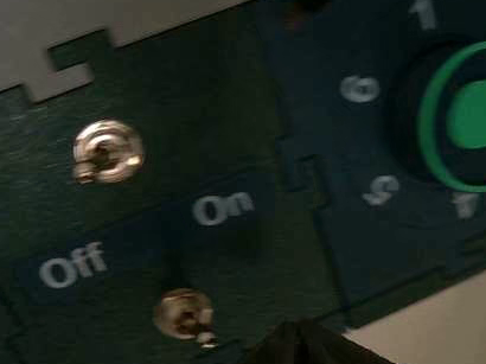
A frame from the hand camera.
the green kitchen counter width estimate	Not in view.
bottom switch position in the image	(183, 314)
the top switch width, estimated	19 mm.
